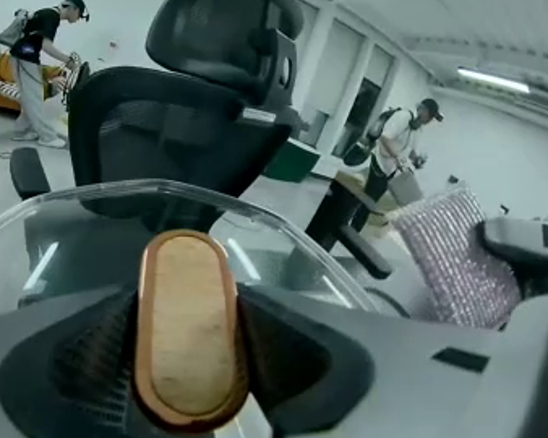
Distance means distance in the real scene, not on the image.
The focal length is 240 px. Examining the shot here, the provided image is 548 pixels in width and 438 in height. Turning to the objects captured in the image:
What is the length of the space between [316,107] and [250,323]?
167.99 inches

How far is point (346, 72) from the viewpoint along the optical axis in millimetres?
3732

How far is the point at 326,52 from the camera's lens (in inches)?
133.70

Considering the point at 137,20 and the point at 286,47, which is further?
the point at 137,20

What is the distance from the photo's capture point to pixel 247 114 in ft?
1.108

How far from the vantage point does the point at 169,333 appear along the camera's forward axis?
9.3 cm

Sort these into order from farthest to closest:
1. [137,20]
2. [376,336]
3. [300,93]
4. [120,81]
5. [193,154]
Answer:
[300,93] → [137,20] → [193,154] → [120,81] → [376,336]

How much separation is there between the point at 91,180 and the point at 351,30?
4499 mm

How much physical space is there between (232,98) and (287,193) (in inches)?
114.61

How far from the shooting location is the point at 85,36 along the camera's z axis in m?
1.762

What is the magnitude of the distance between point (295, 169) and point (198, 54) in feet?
11.155

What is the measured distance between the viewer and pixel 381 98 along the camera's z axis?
4233 millimetres

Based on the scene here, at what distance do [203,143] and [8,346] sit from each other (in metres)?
0.384

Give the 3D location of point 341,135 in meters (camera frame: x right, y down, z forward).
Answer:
(1.239, -1.414, 4.320)

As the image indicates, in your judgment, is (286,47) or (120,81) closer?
(120,81)

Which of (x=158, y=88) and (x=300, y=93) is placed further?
(x=300, y=93)

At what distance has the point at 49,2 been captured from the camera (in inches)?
50.79

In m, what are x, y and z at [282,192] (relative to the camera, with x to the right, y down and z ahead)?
(0.118, -0.334, 3.194)

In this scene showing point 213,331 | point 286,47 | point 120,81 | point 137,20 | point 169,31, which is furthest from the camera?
point 137,20

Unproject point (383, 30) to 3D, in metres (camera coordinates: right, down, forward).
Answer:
(1.990, -2.817, 3.304)

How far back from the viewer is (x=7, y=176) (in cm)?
103.5

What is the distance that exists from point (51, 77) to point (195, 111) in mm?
3003

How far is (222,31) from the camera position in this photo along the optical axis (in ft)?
0.916
